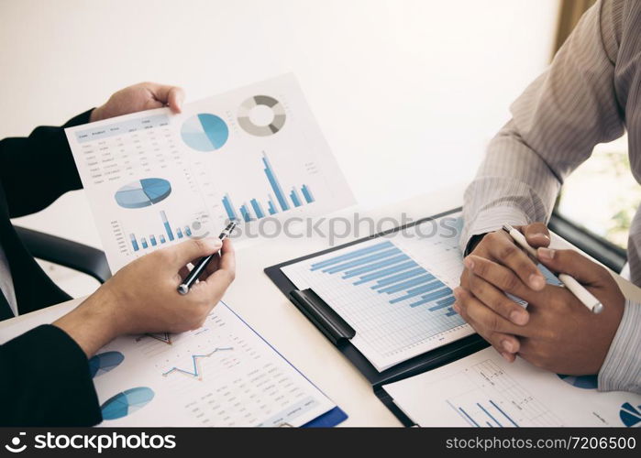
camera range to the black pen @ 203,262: 33.1 inches
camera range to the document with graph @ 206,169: 37.8 inches
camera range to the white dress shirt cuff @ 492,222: 36.6 inches
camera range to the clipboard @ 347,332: 32.6 inches
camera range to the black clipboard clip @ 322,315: 33.5 inches
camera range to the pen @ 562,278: 30.6 inches
